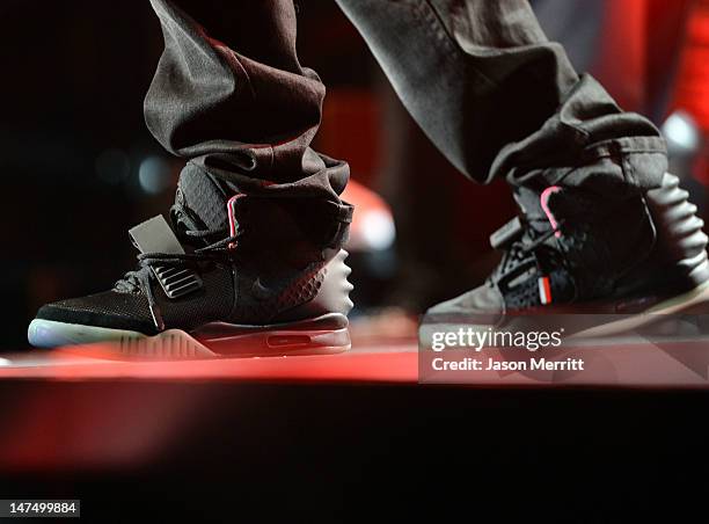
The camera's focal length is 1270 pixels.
What is the length of the black high-top sneaker located at x=221, y=282 at its widest or tallest, whichever is longer? -> 0.31 m
From end to end, how long is the ribbed rubber sole located at x=199, y=339? -> 0.31 m
What is the depth value of the ribbed rubber sole located at x=199, y=339? -> 1.22 m
Give the depth of the shoe heel counter located at x=327, y=293 relative to the camera. -> 1.26 m
